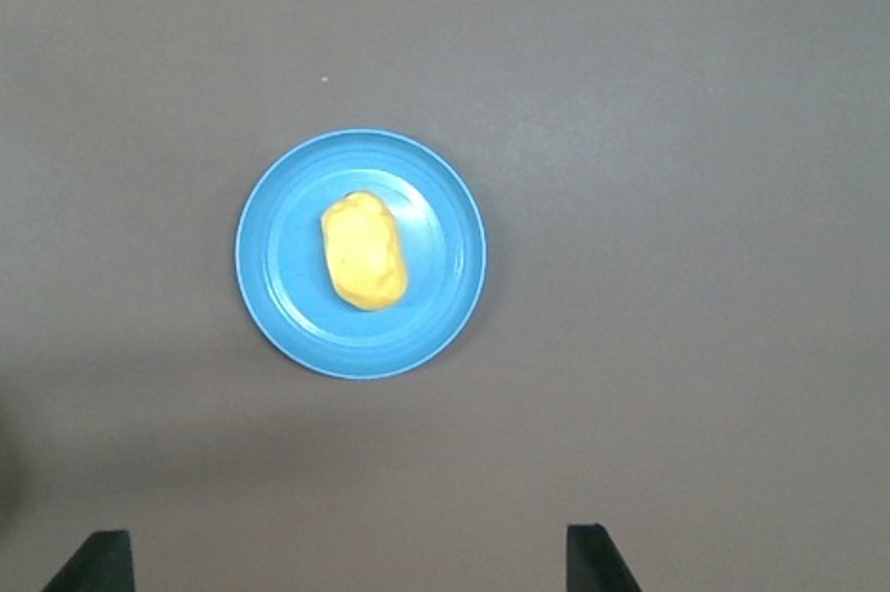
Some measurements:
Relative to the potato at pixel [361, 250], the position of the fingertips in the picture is lower.
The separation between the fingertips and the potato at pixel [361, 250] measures 40 cm.
